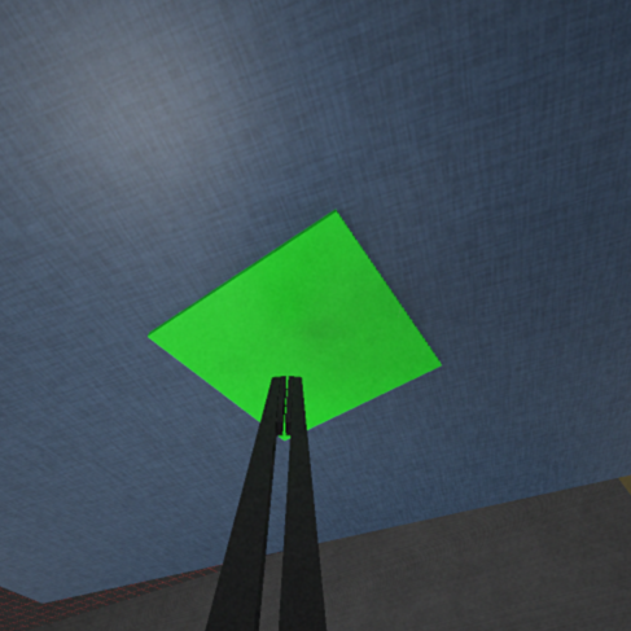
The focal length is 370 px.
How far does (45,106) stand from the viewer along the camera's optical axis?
117mm

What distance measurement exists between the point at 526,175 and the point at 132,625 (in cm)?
93.8

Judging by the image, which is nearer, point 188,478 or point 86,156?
point 86,156

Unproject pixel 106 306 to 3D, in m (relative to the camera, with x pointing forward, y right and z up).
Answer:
(0.164, -0.091, 0.004)

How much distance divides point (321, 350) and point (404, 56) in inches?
4.86

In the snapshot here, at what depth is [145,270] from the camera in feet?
0.506

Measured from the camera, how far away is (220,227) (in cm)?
14.4

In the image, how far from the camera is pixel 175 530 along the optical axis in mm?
293

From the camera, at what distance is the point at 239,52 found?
0.110 m

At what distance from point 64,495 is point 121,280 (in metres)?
0.187

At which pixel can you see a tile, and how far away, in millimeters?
(302, 328), 174 millimeters

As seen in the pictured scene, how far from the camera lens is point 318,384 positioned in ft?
0.647

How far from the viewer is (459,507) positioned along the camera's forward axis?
0.977 ft

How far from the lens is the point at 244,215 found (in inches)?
5.59

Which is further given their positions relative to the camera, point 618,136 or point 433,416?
point 433,416

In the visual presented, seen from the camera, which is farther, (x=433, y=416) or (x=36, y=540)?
(x=36, y=540)

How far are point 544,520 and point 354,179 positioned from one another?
580mm

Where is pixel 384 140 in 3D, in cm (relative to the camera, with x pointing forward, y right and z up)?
(12.8, 2.4, 6.2)
